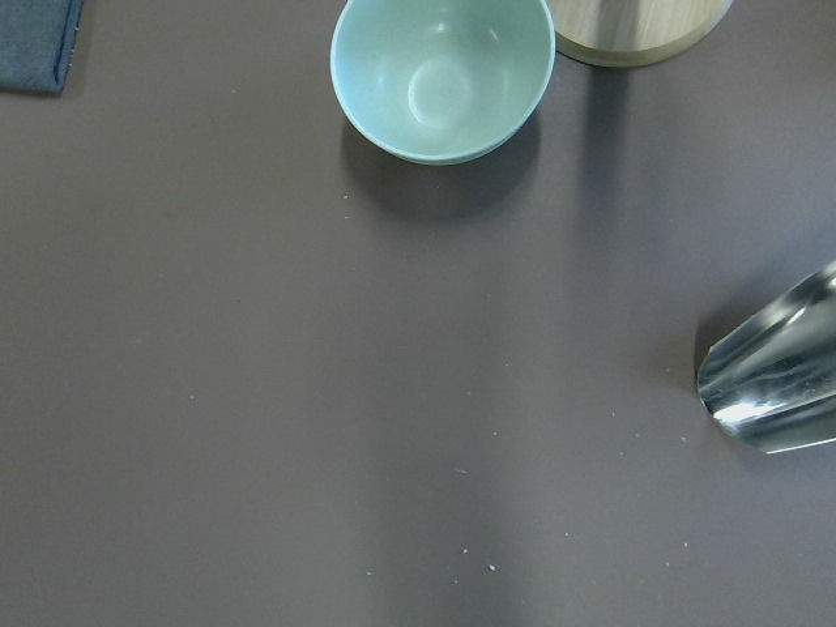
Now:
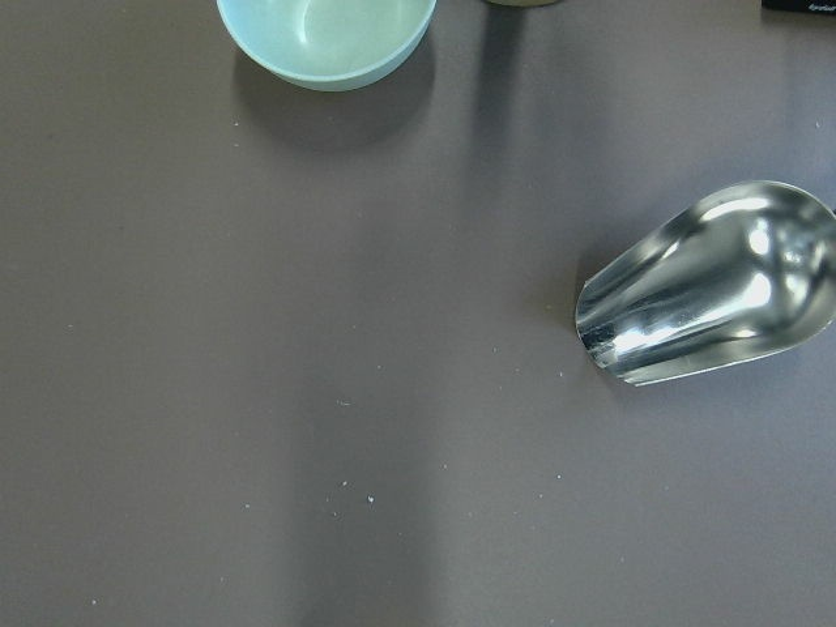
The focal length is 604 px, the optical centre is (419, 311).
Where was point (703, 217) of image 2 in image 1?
[831, 282]
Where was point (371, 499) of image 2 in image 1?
[493, 568]
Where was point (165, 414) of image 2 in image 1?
[286, 483]
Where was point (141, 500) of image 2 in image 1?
[265, 568]
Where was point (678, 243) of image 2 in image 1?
[805, 308]
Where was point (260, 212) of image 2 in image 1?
[371, 282]
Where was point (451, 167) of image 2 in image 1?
[560, 232]
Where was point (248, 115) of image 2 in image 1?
[357, 187]
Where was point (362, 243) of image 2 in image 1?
[473, 310]
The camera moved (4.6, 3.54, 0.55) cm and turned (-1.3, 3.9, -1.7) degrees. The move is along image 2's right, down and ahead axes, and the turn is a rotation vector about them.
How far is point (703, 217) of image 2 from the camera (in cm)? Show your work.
Match in image 1: (831, 282)
Lens distortion: small
Corrected for the turn = (831, 282) rotated by (1.3, -3.9, 1.7) degrees = (775, 281)
Parallax in x = 775 − 703 = 72 px
Pixels from centre = 775 − 419 = 356 px
Depth = (focal length × move right − pixels from centre × move ahead) / parallax = (604 × 4.6 − 356 × 0.55) / 72 = (2778.4 − 195.8) / 72 = 2582.6 / 72 = 35.9 cm
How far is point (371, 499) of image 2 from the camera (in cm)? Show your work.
Match in image 1: (493, 568)
Lens distortion: small
Corrected for the turn = (493, 568) rotated by (1.3, -3.9, 1.7) degrees = (444, 552)
Parallax in x = 444 − 371 = 73 px
Pixels from centre = 444 − 419 = 25 px
Depth = (focal length × move right − pixels from centre × move ahead) / parallax = (604 × 4.6 − 25 × 0.55) / 73 = (2778.4 − 13.75) / 73 = 2764.65 / 73 = 37.9 cm
